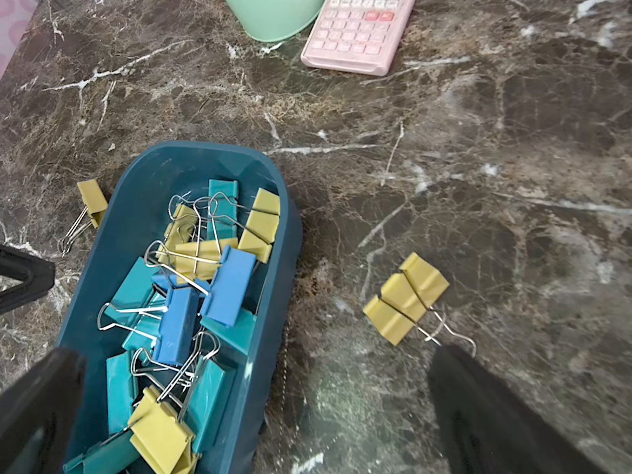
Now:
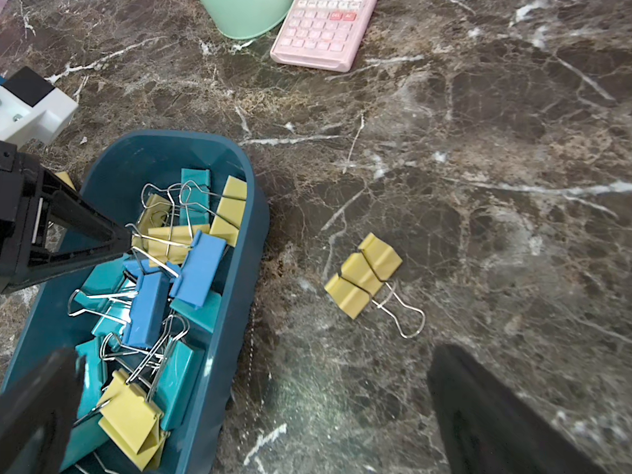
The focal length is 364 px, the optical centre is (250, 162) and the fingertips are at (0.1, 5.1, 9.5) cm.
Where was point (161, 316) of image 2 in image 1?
[191, 333]
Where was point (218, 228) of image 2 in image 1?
[247, 242]
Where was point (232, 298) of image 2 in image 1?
[266, 319]
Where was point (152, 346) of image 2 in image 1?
[182, 363]
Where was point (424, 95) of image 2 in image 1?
[471, 101]
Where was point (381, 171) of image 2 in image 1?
[423, 184]
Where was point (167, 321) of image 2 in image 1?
[197, 338]
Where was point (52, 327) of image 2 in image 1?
[83, 339]
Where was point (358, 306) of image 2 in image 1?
[401, 332]
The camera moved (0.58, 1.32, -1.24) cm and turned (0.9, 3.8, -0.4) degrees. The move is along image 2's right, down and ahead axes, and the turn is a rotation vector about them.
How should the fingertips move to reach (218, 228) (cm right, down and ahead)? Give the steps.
Match in image 1: (247, 242)
Lens distortion: small
With the camera's turn undone = (247, 242) rotated by (-0.9, -3.8, 0.4) degrees = (222, 248)
Shift in y = 248 - 228 = 20 px
Pixels from centre = 248 - 162 = 86 px
Depth = (focal length * move down - pixels from centre * move ahead) / shift = (364 * 1.32 - 86 * (-1.24)) / 20 = (480.48 - (-106.64)) / 20 = 587.12 / 20 = 29.4 cm
Right of the camera ~ -2.5 cm
Down from the camera ~ 5.0 cm
Offset = (right, down, depth) - fingertips = (-2.5, 5.0, 29.4) - (0.1, 5.1, 9.5) = (-2.6, -0.1, 19.9) cm
Is that point where the fingertips would close? no
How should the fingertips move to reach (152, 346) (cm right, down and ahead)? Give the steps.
Match in image 1: (182, 363)
Lens distortion: small
With the camera's turn undone = (182, 363) rotated by (-0.9, -3.8, 0.4) degrees = (154, 373)
Shift in y = 373 - 346 = 27 px
Pixels from centre = 373 - 162 = 211 px
Depth = (focal length * move down - pixels from centre * move ahead) / shift = (364 * 1.32 - 211 * (-1.24)) / 27 = (480.48 - (-261.64)) / 27 = 742.12 / 27 = 27.5 cm
Right of the camera ~ -7.4 cm
Down from the camera ~ 13.0 cm
Offset = (right, down, depth) - fingertips = (-7.4, 13.0, 27.5) - (0.1, 5.1, 9.5) = (-7.5, 7.9, 18.0) cm
Is that point where the fingertips would close? no
